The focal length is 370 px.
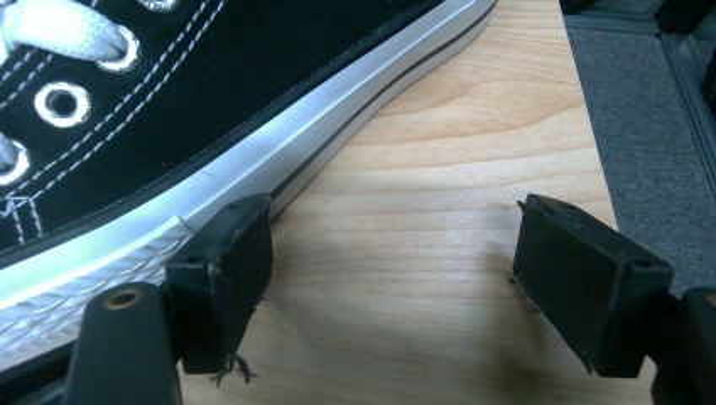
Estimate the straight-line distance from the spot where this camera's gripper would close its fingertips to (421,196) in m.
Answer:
0.02

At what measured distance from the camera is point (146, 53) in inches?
3.23

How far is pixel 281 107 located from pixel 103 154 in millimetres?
42

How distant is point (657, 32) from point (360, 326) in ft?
4.58

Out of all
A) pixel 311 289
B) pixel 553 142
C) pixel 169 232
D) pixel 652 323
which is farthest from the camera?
pixel 553 142

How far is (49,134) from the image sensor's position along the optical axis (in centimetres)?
7.6

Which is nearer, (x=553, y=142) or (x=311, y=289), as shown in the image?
(x=311, y=289)

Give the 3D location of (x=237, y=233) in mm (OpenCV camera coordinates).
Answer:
(-24, 6, 72)

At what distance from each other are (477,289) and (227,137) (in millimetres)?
80

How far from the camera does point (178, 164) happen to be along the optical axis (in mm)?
89

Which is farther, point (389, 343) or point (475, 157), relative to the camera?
point (475, 157)

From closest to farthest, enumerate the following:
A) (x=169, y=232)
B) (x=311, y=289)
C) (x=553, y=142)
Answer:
(x=169, y=232) < (x=311, y=289) < (x=553, y=142)

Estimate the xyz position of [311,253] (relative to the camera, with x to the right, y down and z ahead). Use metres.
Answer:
(-0.014, 0.016, 0.111)

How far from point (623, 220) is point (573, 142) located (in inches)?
32.88

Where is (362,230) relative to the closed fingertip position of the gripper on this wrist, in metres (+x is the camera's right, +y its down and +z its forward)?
(-0.007, 0.002, 0.001)

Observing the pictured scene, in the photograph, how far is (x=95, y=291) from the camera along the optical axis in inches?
3.22

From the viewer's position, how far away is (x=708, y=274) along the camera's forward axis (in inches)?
28.94

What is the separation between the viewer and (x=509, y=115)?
0.440 ft

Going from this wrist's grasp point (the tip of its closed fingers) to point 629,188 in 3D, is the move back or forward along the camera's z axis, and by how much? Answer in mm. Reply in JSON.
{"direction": "forward", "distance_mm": 714}

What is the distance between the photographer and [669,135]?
2.918 ft

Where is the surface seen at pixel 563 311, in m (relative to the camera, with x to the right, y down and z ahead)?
(0.043, 0.023, 0.076)

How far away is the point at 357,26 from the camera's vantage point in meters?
0.11

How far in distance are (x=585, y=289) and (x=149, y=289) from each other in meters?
0.08

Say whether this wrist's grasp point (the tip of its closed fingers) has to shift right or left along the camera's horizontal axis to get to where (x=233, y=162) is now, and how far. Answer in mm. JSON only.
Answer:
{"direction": "left", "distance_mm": 40}

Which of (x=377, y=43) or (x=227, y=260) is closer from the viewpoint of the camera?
(x=227, y=260)

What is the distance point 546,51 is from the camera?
149 millimetres
